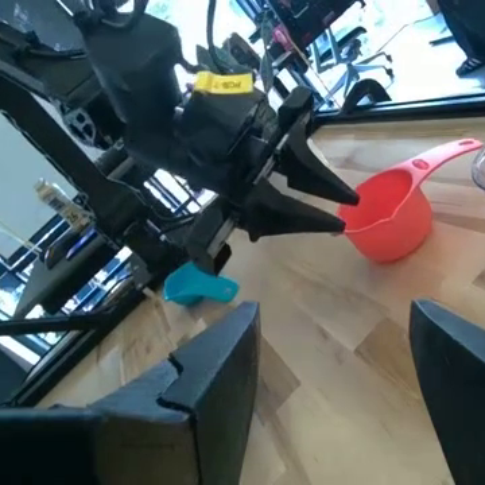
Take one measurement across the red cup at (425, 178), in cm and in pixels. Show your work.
Real size ≈ 13.4 cm
Endpoints: (357, 247), (465, 139)
Size in the image = √((465 - 357)² + (247 - 139)²) = 153 px
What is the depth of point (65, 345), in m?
0.76
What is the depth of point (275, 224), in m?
0.36
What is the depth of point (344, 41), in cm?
349.2
